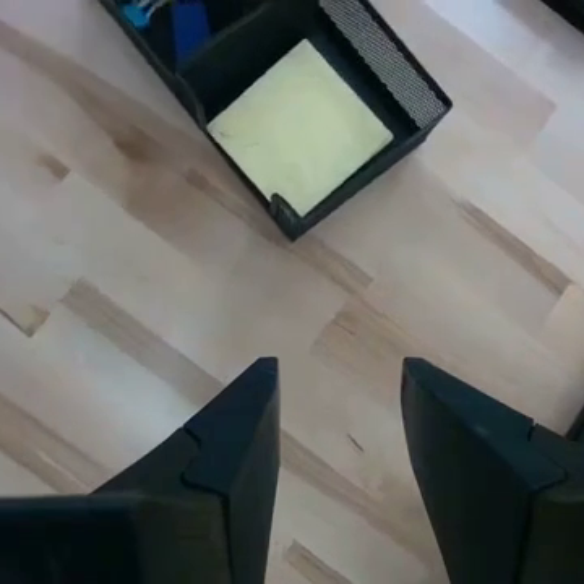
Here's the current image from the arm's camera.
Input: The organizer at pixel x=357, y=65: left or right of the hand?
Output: Pretty sure it's right.
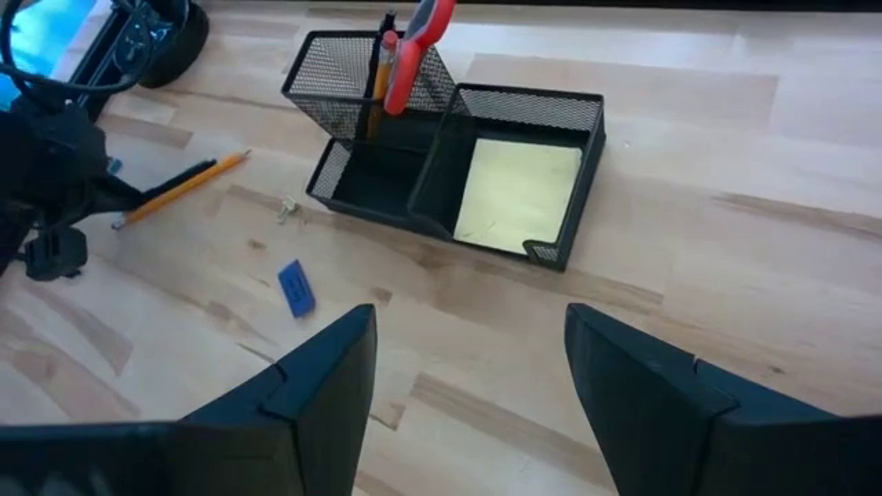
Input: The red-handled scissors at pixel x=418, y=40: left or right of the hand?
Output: Pretty sure it's left.
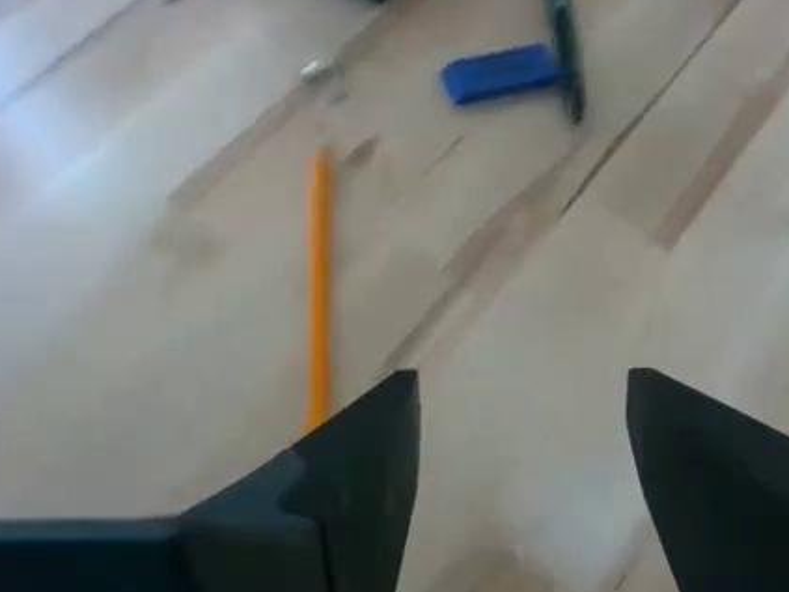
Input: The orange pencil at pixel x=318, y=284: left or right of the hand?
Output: Pretty sure it's left.
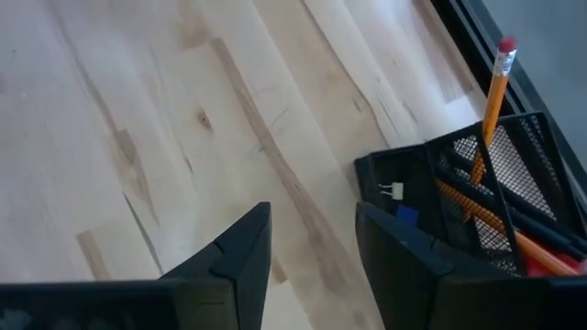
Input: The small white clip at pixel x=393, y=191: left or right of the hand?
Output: Pretty sure it's right.
